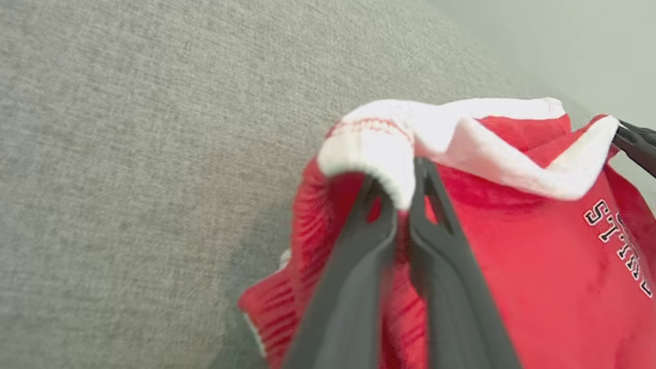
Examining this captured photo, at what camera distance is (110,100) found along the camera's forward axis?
0.132m

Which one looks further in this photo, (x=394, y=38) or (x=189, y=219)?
(x=394, y=38)

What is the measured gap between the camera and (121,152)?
0.418ft

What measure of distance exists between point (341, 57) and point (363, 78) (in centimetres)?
1.5

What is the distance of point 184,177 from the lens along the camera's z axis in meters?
0.134

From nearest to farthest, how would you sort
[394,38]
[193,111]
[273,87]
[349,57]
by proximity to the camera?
[193,111]
[273,87]
[349,57]
[394,38]

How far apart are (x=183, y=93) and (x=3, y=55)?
0.047 meters

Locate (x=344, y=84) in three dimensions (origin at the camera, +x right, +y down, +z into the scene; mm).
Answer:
(8, -46, 190)

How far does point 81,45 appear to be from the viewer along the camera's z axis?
0.134 meters

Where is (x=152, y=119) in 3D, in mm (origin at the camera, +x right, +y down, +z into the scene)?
(-53, -21, 136)

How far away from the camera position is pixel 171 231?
126 mm

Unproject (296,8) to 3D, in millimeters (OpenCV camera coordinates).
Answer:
(-15, -84, 197)

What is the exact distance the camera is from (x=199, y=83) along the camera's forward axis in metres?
0.150

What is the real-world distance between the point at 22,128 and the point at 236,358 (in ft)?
0.268

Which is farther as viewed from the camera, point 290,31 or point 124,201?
point 290,31

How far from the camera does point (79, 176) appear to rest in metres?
0.119

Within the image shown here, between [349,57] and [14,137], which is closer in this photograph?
[14,137]

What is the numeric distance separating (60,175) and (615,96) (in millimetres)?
995

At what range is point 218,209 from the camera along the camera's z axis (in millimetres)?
135

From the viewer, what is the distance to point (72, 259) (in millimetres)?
111

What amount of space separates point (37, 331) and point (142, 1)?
0.356ft

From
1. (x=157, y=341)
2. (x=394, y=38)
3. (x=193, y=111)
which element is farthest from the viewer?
(x=394, y=38)
